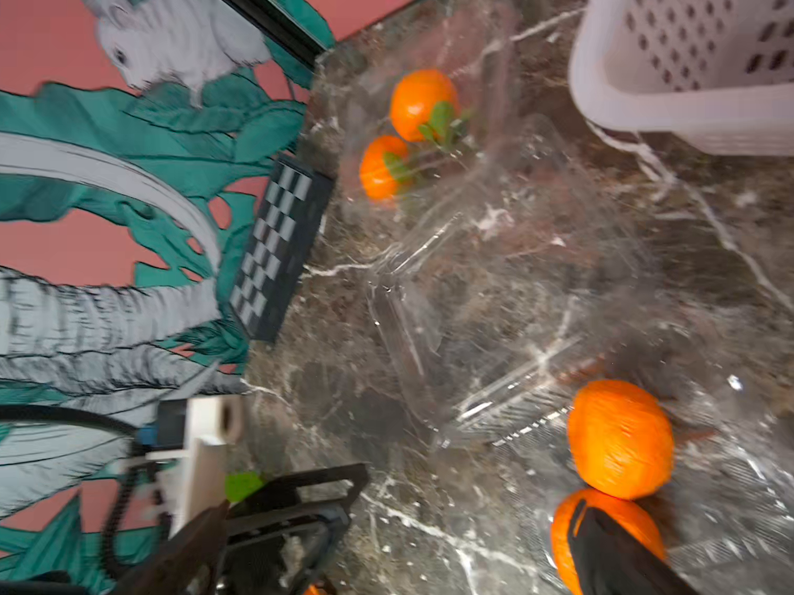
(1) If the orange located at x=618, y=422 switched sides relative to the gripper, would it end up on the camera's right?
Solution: no
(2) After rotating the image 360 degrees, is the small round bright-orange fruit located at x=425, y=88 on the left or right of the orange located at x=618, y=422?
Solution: left
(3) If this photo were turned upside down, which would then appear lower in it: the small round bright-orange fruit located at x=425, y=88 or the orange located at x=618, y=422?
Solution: the small round bright-orange fruit
